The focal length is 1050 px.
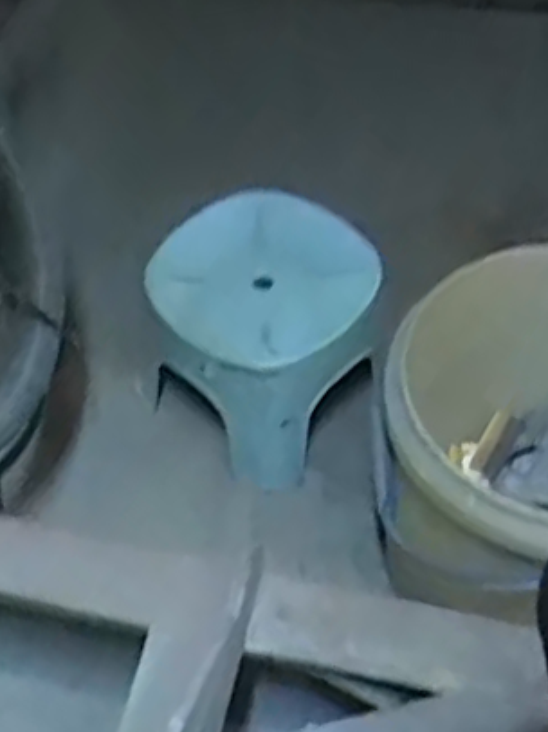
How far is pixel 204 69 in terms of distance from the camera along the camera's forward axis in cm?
164.2

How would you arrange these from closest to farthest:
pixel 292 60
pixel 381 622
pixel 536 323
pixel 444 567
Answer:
pixel 381 622 < pixel 444 567 < pixel 536 323 < pixel 292 60

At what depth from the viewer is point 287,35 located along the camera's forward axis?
154.8 cm

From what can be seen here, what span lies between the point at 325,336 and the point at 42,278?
272 mm

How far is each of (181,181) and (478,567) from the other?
116.4 centimetres

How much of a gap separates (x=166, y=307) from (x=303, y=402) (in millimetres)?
160

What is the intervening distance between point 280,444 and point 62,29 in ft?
2.966

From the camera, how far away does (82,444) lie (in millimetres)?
1077

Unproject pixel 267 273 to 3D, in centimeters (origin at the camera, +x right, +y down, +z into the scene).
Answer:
(-0.7, -8.8, 101.7)

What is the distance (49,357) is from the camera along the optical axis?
834 millimetres

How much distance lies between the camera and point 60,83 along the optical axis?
1.711 m

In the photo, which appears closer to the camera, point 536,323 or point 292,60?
point 536,323

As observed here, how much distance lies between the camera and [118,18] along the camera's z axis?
1.601 metres

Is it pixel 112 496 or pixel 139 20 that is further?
pixel 139 20

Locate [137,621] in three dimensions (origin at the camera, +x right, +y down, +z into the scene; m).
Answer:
(-0.096, 0.179, 0.721)

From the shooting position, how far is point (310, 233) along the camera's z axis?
1024 mm

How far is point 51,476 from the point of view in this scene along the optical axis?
3.570 feet

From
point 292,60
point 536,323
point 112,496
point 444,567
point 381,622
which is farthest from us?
point 292,60

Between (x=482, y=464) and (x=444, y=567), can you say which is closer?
(x=444, y=567)

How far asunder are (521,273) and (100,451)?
45.1 centimetres

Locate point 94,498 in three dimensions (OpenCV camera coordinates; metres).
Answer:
(-0.186, 0.137, 1.068)

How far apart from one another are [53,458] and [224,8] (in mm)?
772

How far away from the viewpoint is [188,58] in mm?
1630
